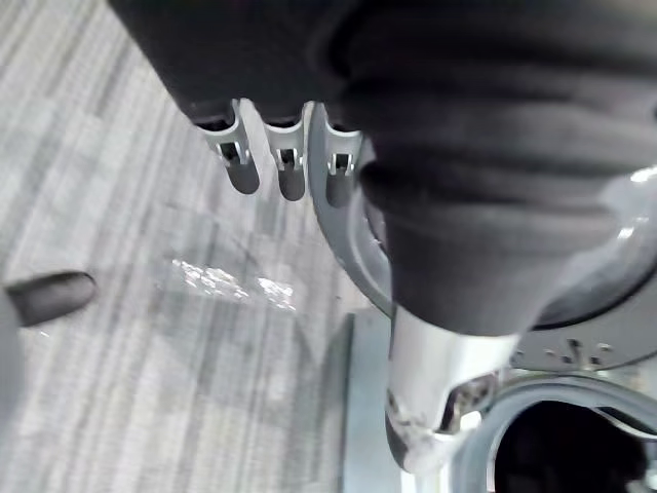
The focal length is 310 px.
Ranking the surface at 230,373 and the surface at 62,280 by depth, the farther comes out as the surface at 230,373.
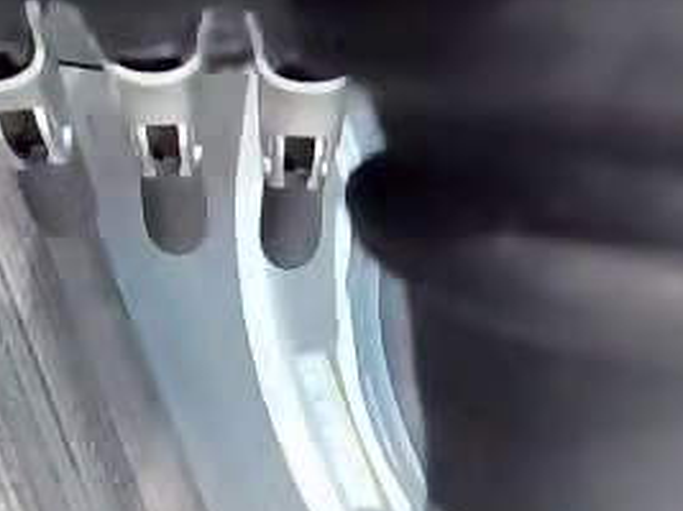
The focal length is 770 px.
Ranking the surface at 57,491 and the surface at 431,425 by depth, the farther comes out as the surface at 57,491.
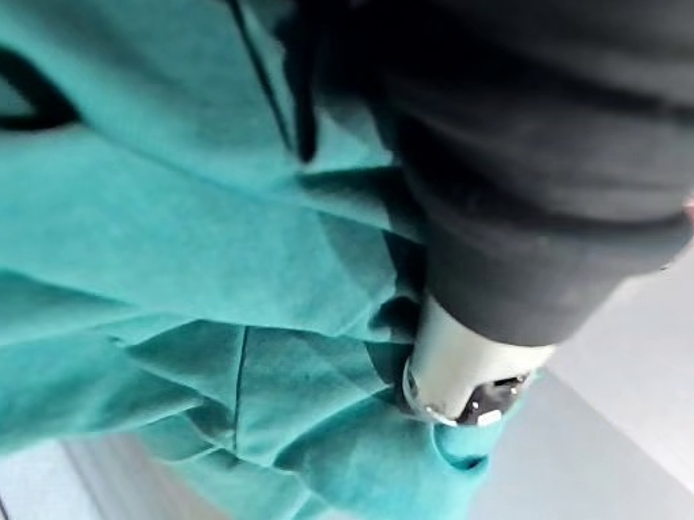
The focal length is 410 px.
Ranking the surface at 84,340 and the surface at 687,11 by depth, the farther comes out as the surface at 84,340.
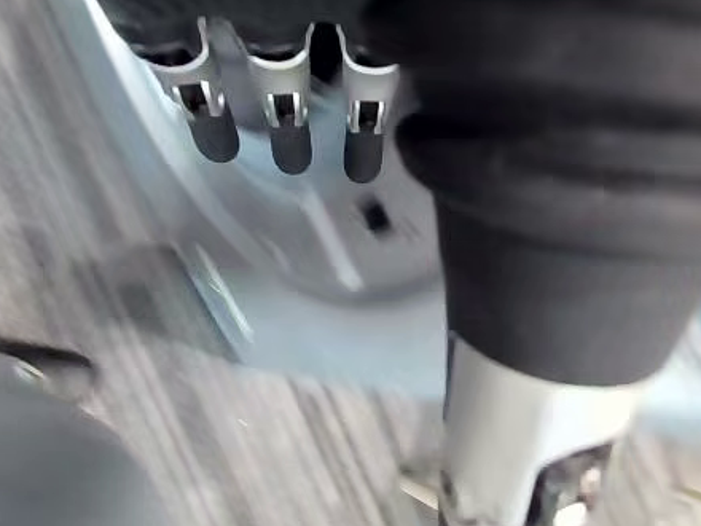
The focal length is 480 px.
Ranking the surface at 34,220 and the surface at 537,451 by depth, the farther comes out as the surface at 34,220.
